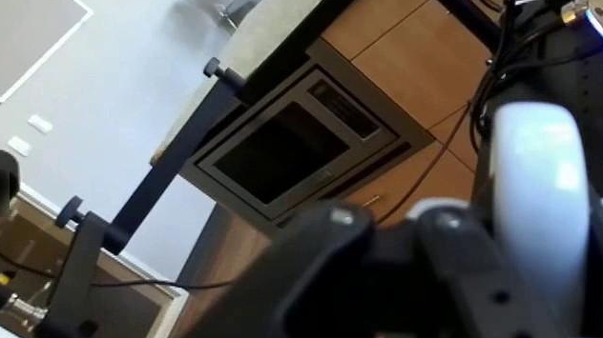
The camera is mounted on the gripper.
farther of the point at [426, 167] and the handle at pixel [542, 187] - The point at [426, 167].
the point at [392, 161] distance from viewpoint - 2.06 meters.
more distant: the point at [445, 135] or the point at [256, 315] - The point at [445, 135].
the point at [399, 143] rearward offset from the point at [185, 128] - 1.15 meters.
the point at [65, 310] observed depth - 0.63 meters.
3D dist the handle at pixel [542, 187] to the point at [256, 315] - 0.06 meters.
